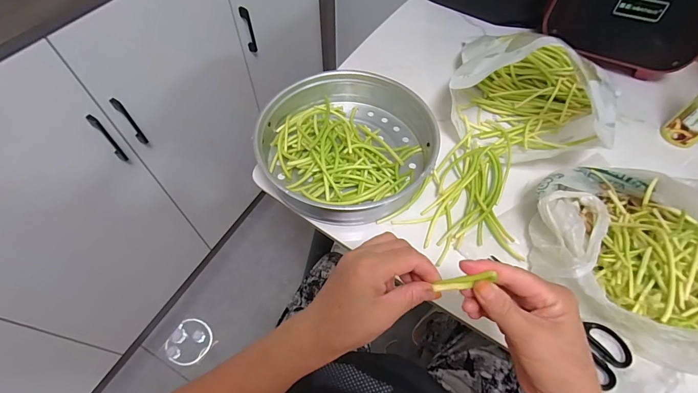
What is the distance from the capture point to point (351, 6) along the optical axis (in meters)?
1.245

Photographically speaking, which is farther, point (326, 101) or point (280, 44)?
point (280, 44)

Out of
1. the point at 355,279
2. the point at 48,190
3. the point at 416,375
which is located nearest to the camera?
the point at 355,279

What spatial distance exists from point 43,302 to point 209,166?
0.476 m

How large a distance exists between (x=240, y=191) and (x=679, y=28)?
111.5 centimetres

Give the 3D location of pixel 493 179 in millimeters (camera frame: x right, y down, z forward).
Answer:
(217, -26, 517)

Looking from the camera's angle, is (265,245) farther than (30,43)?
Yes

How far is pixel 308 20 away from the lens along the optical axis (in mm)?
1109

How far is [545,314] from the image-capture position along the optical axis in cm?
26.0

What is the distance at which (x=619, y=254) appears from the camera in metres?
0.413

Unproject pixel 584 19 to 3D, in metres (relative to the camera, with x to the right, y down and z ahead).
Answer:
(0.421, -0.318, 0.614)

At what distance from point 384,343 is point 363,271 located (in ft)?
2.955

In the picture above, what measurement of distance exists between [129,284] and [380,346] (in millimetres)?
745

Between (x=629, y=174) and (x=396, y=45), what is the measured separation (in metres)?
0.477

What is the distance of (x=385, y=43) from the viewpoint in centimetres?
72.1

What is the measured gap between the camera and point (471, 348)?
593mm

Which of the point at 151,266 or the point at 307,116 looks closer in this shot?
the point at 307,116

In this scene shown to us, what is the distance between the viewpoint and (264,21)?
0.940 m

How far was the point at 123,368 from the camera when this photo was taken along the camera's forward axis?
3.327 ft

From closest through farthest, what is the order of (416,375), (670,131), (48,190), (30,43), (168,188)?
(416,375) → (30,43) → (670,131) → (48,190) → (168,188)

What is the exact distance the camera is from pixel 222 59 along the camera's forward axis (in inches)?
33.61

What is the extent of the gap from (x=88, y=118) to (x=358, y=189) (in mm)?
521

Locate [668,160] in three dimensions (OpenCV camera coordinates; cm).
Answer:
(55.3, -6.2, 59.3)
